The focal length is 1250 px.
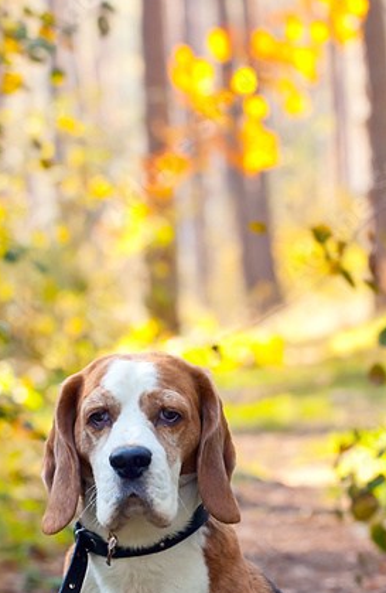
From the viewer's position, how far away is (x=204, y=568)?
3362 mm

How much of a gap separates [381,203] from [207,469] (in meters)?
1.86

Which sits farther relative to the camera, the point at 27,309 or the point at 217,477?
the point at 27,309

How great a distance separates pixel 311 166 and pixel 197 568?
148ft

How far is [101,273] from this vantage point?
16.1 meters

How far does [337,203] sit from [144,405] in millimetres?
22996

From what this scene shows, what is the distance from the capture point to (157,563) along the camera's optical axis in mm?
3335

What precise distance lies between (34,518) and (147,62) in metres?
11.8

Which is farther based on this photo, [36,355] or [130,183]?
[130,183]

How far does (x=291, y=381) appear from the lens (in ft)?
56.8

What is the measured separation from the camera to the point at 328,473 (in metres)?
10.8

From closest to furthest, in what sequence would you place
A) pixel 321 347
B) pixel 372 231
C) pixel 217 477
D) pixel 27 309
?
1. pixel 217 477
2. pixel 372 231
3. pixel 27 309
4. pixel 321 347

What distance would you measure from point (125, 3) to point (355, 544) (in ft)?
197

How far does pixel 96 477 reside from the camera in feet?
10.9

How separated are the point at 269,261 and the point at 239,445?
508 inches

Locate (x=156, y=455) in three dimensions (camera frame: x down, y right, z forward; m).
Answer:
(0.41, -0.10, 3.23)

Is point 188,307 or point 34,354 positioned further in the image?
point 188,307

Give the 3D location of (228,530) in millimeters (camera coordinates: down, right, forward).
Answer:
(684, 103, 3612)

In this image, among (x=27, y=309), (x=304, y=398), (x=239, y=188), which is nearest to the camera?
(x=27, y=309)

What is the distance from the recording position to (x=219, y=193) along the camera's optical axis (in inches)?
1805

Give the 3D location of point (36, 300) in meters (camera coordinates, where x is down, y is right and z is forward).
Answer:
(0.05, -1.64, 13.18)

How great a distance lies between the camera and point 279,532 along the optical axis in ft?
29.4

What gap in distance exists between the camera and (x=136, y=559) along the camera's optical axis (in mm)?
3343
